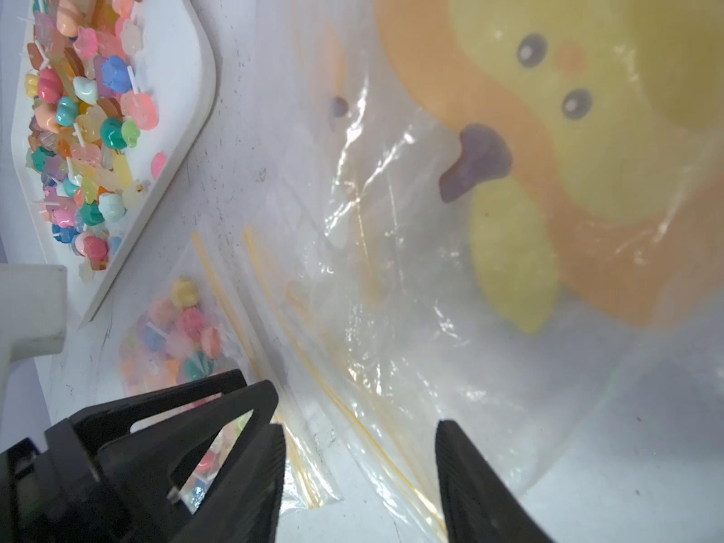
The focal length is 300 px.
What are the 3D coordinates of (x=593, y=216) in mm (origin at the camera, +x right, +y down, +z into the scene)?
(75, -17, 100)

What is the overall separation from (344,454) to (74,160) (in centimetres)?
32.6

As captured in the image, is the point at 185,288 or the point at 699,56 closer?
the point at 699,56

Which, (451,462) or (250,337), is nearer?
(451,462)

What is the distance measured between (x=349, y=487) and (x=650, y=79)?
0.678ft

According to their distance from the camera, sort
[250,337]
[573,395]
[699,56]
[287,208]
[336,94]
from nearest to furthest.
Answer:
1. [699,56]
2. [573,395]
3. [336,94]
4. [287,208]
5. [250,337]

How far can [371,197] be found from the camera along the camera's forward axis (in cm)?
14.0

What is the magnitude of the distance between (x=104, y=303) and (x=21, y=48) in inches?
13.00

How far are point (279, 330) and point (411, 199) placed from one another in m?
0.11

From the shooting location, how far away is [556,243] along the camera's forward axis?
0.349 ft

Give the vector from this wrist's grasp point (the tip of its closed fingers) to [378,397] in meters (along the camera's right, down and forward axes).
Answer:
(0.009, 0.010, 0.059)

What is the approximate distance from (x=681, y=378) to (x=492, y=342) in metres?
0.05

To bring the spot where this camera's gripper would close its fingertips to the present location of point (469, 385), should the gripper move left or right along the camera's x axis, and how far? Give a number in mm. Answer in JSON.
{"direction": "right", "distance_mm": 46}

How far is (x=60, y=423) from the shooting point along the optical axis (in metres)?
0.14

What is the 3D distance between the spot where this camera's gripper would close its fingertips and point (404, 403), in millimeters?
57

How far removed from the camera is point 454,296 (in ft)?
0.42

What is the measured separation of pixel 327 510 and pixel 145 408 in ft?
0.39

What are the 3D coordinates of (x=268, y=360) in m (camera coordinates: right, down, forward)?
(-0.061, 0.054, 0.197)

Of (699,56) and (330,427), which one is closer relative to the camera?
(699,56)

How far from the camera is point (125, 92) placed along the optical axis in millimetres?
233

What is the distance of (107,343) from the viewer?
341 mm

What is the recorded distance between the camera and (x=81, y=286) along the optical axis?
1.151 feet

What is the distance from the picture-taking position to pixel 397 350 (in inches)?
5.71

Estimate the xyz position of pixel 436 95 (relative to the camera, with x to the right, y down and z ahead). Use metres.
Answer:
(0.029, -0.063, 0.117)

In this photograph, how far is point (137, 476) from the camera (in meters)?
0.11

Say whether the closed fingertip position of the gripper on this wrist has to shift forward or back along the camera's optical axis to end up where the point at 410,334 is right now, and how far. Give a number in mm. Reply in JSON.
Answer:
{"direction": "forward", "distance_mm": 44}

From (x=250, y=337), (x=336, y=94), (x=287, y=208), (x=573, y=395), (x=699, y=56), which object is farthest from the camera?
(x=250, y=337)
